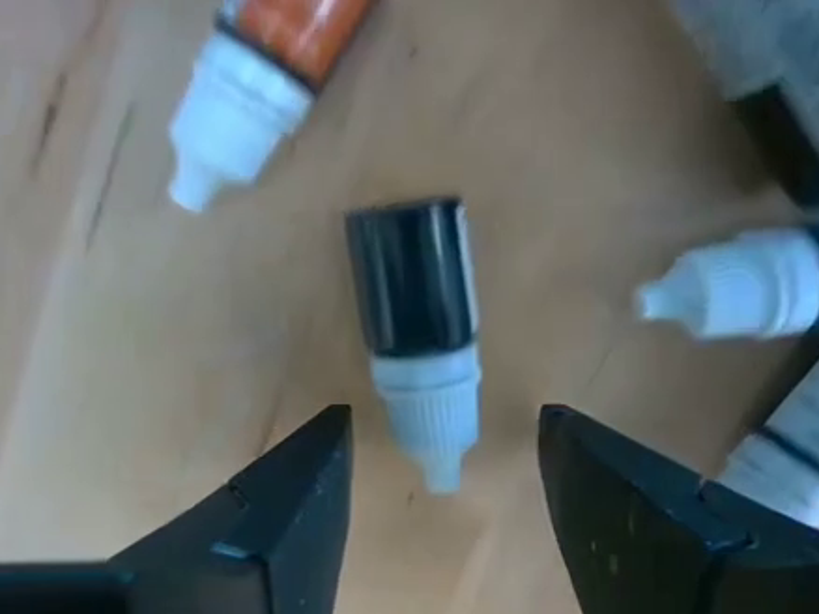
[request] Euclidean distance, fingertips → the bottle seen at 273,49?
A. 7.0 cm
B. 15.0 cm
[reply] A. 7.0 cm
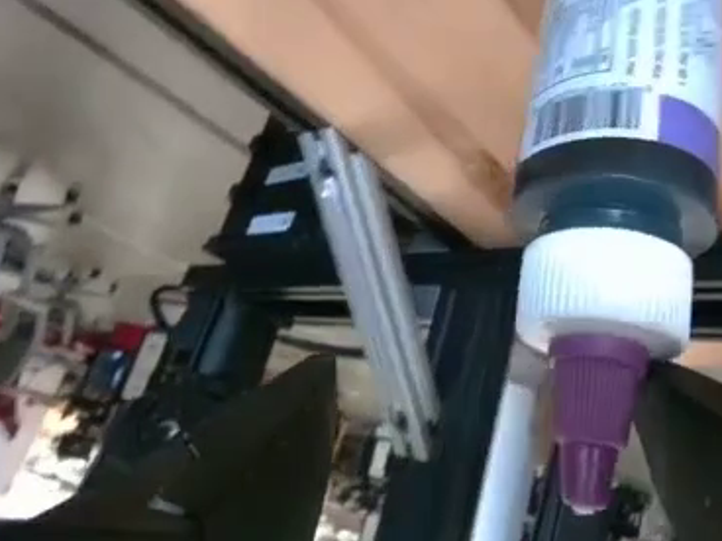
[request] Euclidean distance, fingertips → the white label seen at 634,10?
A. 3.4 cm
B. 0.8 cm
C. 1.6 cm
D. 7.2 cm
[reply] D. 7.2 cm
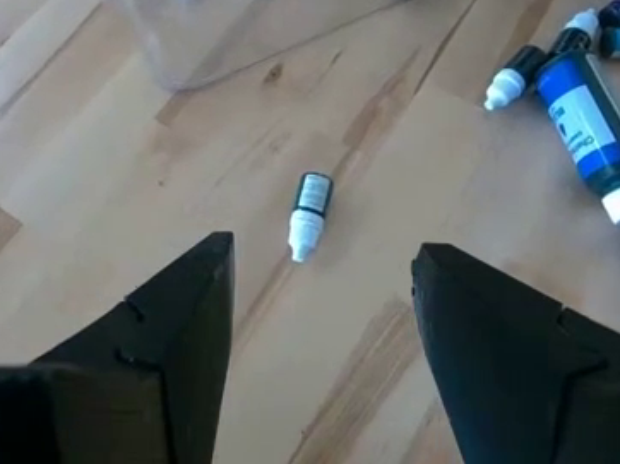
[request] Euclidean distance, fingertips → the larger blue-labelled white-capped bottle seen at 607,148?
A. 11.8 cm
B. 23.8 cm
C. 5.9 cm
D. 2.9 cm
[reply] B. 23.8 cm
